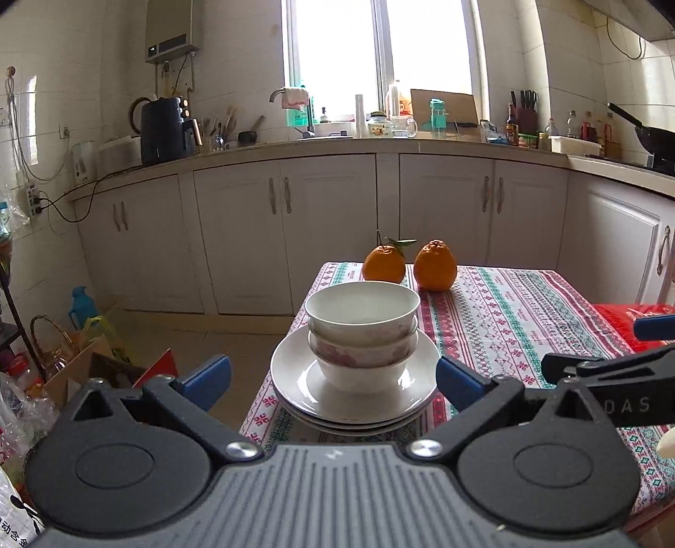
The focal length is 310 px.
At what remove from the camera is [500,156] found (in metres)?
1.01

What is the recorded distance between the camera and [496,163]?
104.6 centimetres

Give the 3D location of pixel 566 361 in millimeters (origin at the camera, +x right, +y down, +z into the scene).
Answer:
(131, 44, 138)

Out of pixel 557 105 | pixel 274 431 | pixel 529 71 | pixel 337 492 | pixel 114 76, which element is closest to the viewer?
pixel 337 492

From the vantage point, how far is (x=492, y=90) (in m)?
1.33

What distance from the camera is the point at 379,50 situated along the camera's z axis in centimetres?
138.3

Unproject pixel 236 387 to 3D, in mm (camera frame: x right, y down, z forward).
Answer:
(-387, 409, 1153)

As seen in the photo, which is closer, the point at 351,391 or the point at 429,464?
the point at 429,464

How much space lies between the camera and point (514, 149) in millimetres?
985

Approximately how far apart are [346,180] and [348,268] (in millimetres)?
589

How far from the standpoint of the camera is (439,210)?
1160mm

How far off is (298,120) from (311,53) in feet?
1.47

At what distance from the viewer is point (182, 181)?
3.900ft

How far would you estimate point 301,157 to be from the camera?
3.680ft

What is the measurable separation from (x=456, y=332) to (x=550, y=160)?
1.03 m

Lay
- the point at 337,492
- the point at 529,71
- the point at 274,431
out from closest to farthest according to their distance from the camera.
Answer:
the point at 337,492 → the point at 274,431 → the point at 529,71

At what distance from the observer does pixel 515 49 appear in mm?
1182

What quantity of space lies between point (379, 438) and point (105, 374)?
3.090 feet

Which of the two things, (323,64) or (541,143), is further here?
(323,64)

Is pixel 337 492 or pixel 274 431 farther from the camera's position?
pixel 274 431

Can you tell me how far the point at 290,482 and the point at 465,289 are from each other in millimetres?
582

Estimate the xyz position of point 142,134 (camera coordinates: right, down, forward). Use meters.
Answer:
(-0.873, -0.681, 1.123)

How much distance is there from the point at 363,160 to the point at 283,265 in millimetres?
541
